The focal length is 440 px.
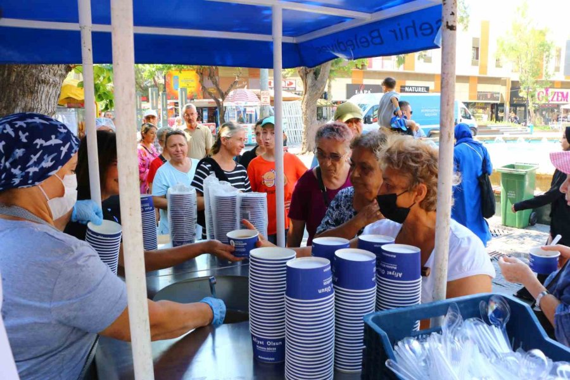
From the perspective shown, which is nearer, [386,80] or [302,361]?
[302,361]

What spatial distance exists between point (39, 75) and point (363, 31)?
3.42 metres

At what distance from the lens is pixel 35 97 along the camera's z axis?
4.59 m

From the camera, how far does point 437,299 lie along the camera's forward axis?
1.35m

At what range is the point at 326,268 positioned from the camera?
4.14 feet

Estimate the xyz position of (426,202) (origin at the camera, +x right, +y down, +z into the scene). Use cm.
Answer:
(63, 6, 196)

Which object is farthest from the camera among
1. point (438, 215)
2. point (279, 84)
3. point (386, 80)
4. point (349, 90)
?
point (349, 90)

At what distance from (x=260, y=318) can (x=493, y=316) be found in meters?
0.71

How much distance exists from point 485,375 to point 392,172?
1127mm

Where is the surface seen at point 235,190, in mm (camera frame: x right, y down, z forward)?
(-331, 2, 2951)

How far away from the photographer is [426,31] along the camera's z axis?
279 cm

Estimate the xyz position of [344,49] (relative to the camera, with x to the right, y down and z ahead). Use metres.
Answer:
(0.47, -1.09, 3.41)

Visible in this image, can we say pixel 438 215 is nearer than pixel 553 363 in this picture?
No

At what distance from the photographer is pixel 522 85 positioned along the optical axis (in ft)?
119

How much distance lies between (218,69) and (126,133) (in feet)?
94.1

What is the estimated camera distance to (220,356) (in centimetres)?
165

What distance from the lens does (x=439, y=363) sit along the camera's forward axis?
0.99 m

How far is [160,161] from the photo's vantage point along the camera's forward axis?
18.3 ft

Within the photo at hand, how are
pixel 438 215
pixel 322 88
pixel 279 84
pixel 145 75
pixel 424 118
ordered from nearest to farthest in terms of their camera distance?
pixel 438 215
pixel 279 84
pixel 322 88
pixel 424 118
pixel 145 75

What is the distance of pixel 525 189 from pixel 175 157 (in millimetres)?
6008

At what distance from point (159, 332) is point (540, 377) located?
112 cm

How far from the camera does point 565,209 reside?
4.33m

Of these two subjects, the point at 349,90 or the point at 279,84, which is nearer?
the point at 279,84
